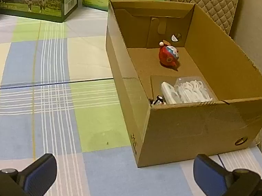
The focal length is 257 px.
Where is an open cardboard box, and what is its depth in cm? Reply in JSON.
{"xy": [200, 128], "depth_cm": 34.2}
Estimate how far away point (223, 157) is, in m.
0.41
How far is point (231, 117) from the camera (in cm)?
34.1
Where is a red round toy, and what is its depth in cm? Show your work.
Pixel: (169, 55)
Opposite edges: (168, 43), (168, 67)
Apparent span = 67 - 43 = 24 px
Real span ≈ 5.6 cm
Depth = focal length · real span / apparent span = 257 · 5.6 / 24 = 60.0 cm
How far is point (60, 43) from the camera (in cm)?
61.3
